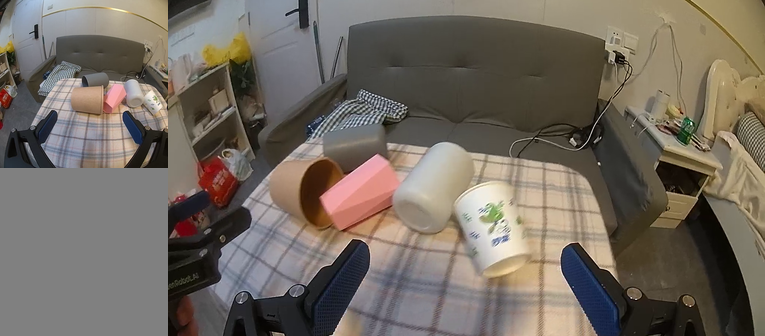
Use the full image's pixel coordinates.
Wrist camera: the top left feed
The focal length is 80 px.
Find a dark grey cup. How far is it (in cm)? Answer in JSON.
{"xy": [95, 79], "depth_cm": 30.2}
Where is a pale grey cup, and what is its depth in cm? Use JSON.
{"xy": [134, 95], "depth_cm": 23.7}
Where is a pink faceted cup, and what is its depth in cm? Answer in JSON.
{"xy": [114, 101], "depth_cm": 23.0}
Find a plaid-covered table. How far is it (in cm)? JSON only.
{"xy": [92, 135], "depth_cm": 18.7}
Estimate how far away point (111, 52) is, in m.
0.843
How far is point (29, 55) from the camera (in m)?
1.064
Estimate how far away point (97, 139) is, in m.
0.178
